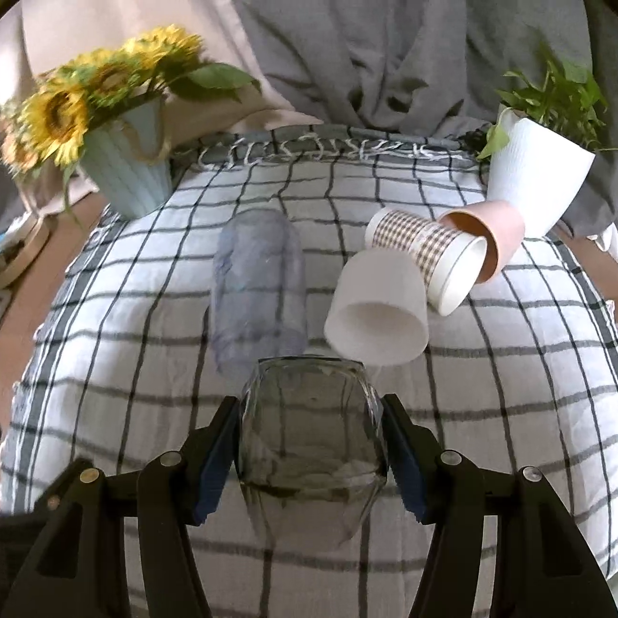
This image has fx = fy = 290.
If the sunflower pot seen at column 124, row 157 gets towed away from the middle of the image, which side goes last, left or right?
Right
With x growing to the right, is centre_x minus the sunflower pot seen at column 124, row 157's x greater than zero?
Yes
